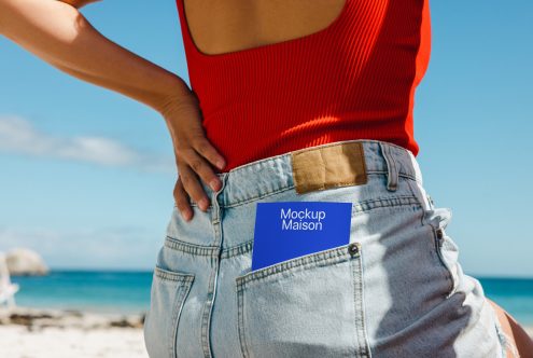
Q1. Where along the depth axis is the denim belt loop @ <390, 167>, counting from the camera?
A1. 1.248 metres

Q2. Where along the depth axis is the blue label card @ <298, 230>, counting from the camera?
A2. 1.225 metres

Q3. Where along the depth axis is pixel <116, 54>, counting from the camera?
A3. 1.496 metres

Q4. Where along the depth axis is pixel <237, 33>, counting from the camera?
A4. 1.326 metres

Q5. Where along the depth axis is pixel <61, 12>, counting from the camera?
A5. 1.461 metres

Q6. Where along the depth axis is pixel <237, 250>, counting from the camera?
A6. 1.252 metres

